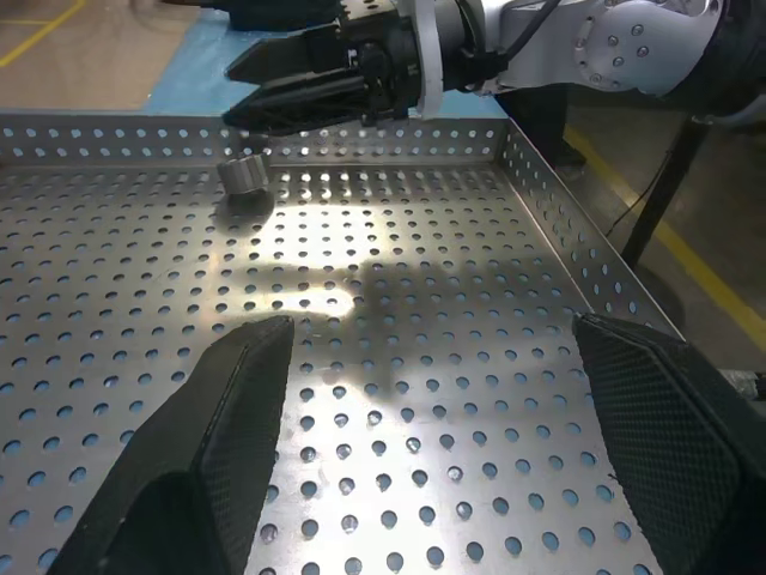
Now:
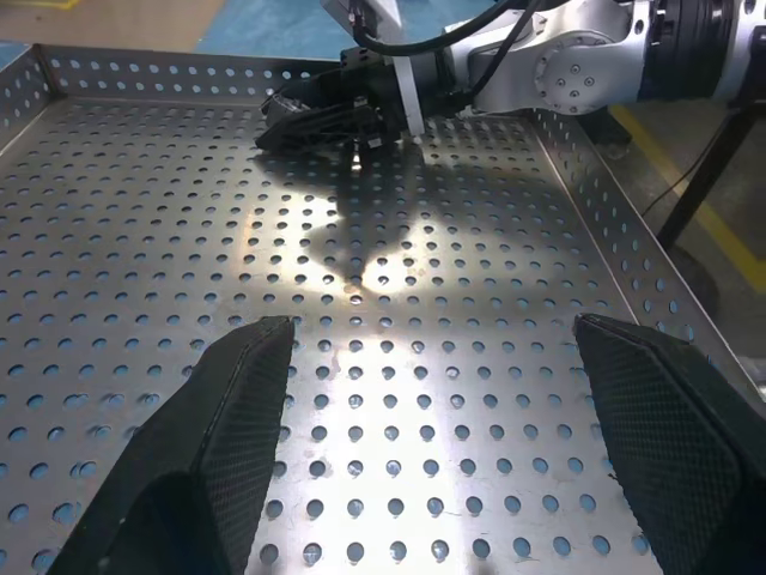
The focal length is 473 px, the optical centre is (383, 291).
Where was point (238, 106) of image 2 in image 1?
[194, 167]
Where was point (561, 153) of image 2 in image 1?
[539, 202]
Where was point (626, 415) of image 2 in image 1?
on the gripper
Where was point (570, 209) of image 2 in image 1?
[554, 262]
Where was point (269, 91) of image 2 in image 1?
[227, 150]
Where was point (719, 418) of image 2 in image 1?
on the gripper
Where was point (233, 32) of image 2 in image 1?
[185, 86]
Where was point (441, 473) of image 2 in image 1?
out of view
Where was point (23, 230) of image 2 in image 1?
out of view
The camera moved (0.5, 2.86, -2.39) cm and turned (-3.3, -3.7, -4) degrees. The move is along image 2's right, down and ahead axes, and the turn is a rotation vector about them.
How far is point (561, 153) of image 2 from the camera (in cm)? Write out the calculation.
In image 1: (539, 202)
Lens distortion: small
Corrected for the turn = (539, 202) rotated by (3.3, 3.7, 4) degrees = (583, 184)
Shift in y = 184 - 153 = 31 px
Pixels from centre = 184 - 291 = -107 px
Depth = (focal length · move down - pixels from centre · move ahead) / shift = (473 · 2.86 - (-107) · (-2.39)) / 31 = (1352.78 - 255.73) / 31 = 1097.05 / 31 = 35.4 cm
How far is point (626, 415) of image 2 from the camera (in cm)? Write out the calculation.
In image 1: it moves with the camera, so can't triangulate
Estimated depth ≈ 8.3 cm
